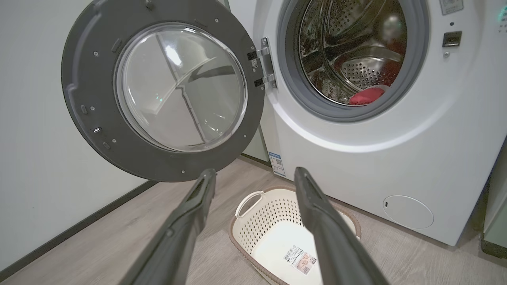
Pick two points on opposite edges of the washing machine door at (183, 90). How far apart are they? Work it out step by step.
Real size ≈ 46.7 cm
Edges: (63, 90), (263, 90)
Size in the image = 263 - 63 = 200 px
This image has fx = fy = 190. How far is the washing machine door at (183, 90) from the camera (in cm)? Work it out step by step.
Depth = focal length · real size / size in the image = 190 · 46.7 / 200 = 44.4 cm
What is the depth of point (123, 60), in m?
0.37
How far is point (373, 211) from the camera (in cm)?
58.0
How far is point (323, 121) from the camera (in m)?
0.56
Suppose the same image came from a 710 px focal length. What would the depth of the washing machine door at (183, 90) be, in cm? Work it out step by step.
Depth = focal length · real size / size in the image = 710 · 46.7 / 200 = 165.8 cm
